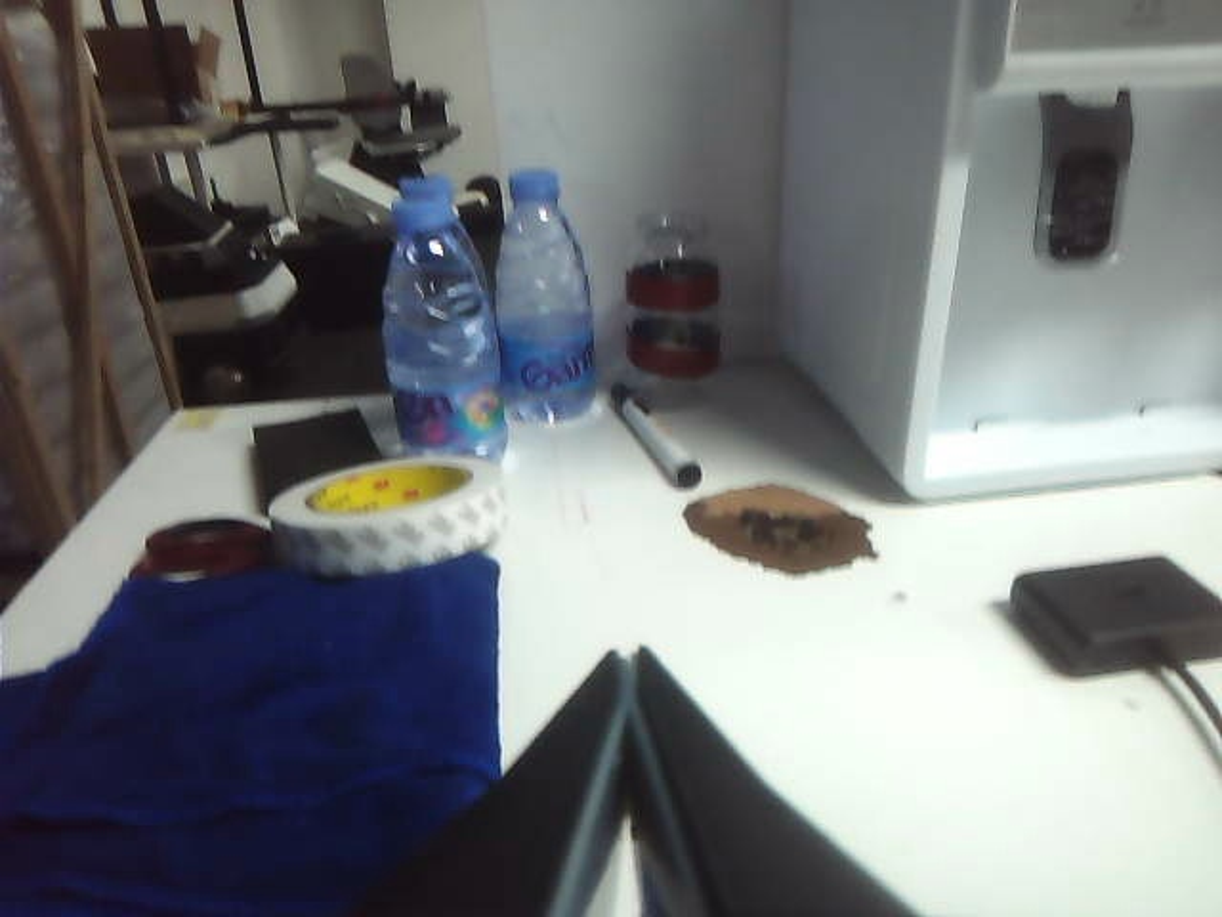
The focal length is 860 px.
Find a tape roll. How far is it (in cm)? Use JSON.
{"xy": [388, 512], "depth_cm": 39.7}
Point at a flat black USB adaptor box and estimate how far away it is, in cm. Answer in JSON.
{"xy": [1119, 612], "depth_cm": 34.5}
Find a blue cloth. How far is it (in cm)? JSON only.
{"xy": [249, 725], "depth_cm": 32.5}
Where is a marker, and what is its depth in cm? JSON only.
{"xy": [655, 434], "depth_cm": 53.1}
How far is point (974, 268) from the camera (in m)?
0.451
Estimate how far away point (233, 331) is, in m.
2.606
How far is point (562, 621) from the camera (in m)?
0.389
